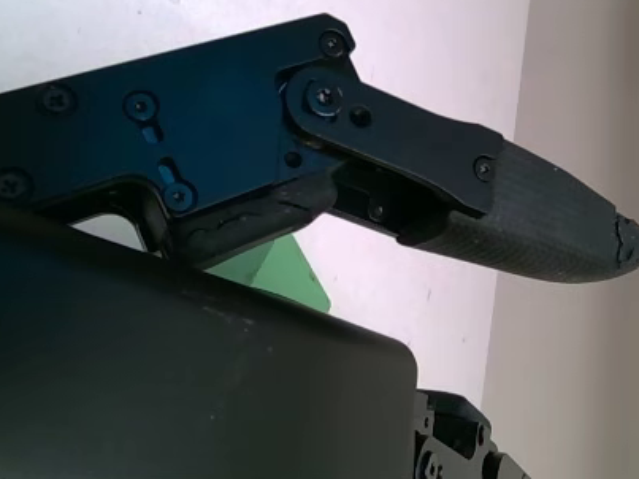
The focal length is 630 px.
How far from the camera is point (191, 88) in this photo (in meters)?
0.082

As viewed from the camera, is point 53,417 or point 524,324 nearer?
point 53,417

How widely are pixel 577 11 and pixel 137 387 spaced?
71.9 cm

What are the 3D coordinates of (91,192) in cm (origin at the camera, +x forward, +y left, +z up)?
(7.7, 2.7, 0.6)

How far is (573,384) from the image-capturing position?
0.539m

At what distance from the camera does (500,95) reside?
1.895ft

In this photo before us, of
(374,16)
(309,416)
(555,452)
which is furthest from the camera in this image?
(555,452)

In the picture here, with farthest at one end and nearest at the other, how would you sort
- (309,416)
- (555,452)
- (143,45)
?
(555,452) > (143,45) > (309,416)

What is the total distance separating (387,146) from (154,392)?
0.045m

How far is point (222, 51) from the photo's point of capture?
0.084m

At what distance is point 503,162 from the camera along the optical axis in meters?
0.093

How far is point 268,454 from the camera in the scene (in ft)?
0.242

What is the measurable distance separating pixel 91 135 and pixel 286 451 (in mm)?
45

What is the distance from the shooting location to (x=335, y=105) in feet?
0.281

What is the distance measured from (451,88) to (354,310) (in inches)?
8.08

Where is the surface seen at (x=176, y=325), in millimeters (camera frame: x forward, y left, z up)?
(66, 15, -9)

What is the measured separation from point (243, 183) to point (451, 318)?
1.361ft

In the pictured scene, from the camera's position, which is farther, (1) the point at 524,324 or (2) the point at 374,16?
(1) the point at 524,324

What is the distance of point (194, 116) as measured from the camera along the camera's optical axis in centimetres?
8.1

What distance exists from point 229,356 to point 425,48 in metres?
0.378

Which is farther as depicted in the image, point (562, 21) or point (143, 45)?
point (562, 21)

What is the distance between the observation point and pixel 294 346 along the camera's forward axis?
0.253ft

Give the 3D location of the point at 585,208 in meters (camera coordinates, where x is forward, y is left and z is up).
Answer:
(0.100, -0.044, 0.005)
